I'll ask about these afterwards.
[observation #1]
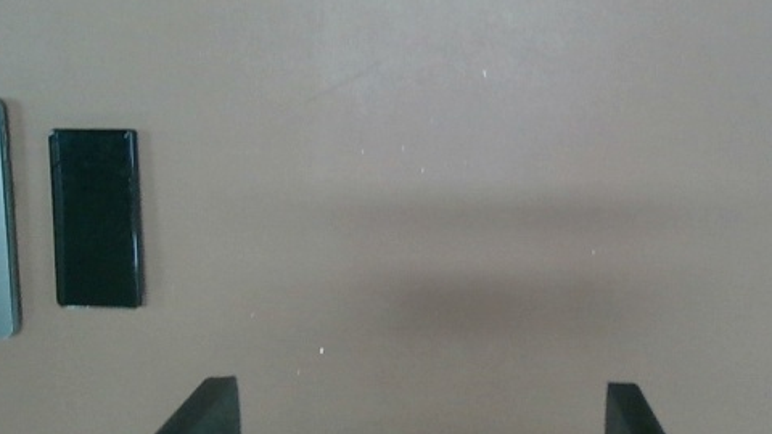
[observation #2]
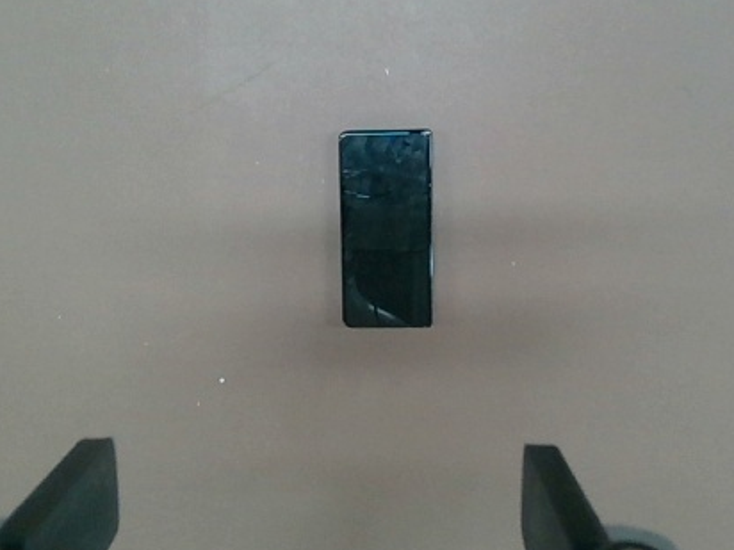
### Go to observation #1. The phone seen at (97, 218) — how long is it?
~15.5cm

